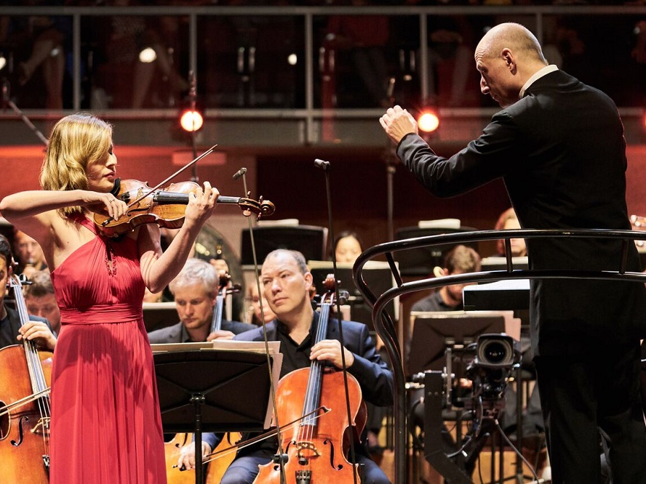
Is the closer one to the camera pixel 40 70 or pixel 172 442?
pixel 172 442

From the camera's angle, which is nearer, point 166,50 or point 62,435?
point 62,435

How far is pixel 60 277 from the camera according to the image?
214 inches

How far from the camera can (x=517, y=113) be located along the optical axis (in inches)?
180

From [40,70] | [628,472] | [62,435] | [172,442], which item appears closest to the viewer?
[628,472]

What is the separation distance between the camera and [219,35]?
19101 millimetres

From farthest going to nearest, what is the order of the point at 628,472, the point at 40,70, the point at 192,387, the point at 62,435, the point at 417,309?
the point at 40,70, the point at 417,309, the point at 192,387, the point at 62,435, the point at 628,472

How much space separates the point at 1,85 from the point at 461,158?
14.4 m

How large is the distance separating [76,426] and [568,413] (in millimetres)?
1600

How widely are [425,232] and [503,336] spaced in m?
5.31

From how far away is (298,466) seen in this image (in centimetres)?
724

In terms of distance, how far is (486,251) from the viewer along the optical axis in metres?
19.8

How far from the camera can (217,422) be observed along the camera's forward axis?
23.2 ft

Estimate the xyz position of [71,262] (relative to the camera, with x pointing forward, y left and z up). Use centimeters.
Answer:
(543, 76, -6)

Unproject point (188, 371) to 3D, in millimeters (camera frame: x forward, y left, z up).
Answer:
(6871, 519, -500)

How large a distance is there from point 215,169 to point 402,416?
51.6 feet

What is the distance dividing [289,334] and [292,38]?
10836 mm

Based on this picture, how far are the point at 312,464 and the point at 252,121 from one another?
11.7m

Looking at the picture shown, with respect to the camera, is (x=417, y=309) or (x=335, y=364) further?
(x=417, y=309)

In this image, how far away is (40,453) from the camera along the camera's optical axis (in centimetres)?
709

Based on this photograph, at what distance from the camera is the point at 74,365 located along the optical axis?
535cm

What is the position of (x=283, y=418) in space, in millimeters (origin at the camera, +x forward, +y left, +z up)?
(7566, 168, -750)

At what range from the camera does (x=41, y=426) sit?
7.20 meters
